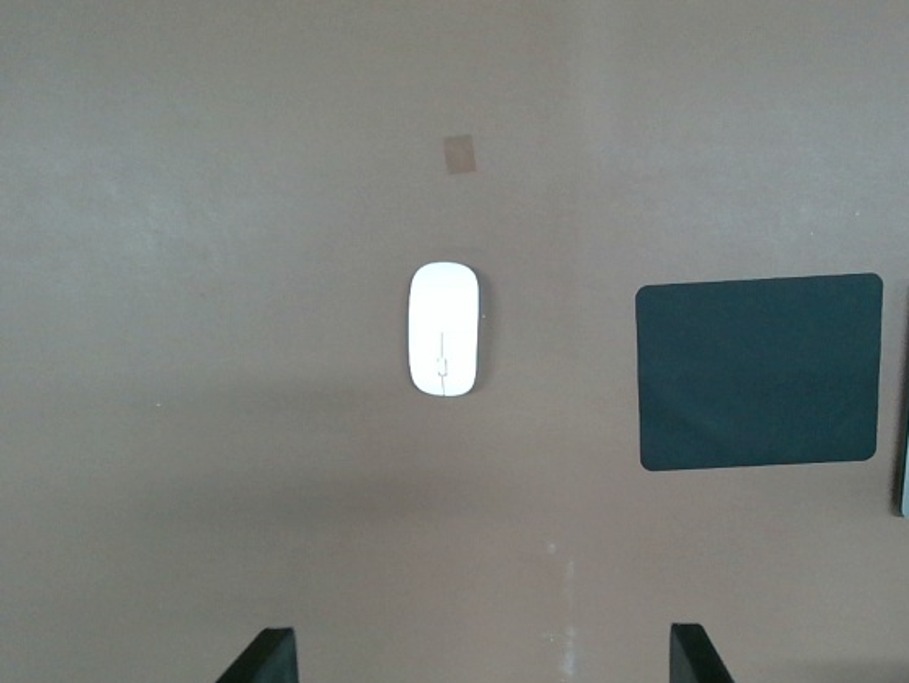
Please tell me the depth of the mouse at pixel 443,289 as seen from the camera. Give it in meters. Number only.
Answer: 0.528
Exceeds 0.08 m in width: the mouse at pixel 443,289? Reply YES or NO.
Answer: NO
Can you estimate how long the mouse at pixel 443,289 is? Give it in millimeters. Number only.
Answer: 111
